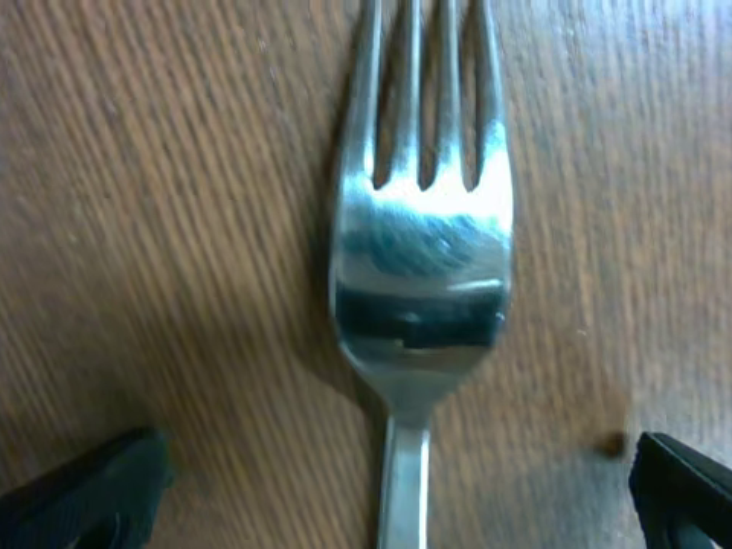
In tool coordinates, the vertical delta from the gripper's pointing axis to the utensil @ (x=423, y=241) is 1.7 in up.
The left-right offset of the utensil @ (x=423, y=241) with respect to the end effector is 0.2 in to the right.
